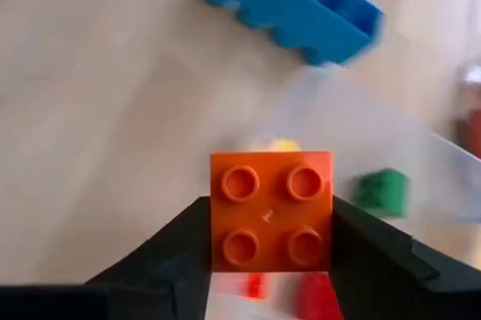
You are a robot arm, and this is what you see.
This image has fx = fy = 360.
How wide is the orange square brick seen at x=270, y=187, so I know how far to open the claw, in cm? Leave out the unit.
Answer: 3.2
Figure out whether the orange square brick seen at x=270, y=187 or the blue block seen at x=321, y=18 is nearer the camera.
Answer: orange square brick
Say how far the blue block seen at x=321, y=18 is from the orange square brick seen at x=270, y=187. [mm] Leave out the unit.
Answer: 194
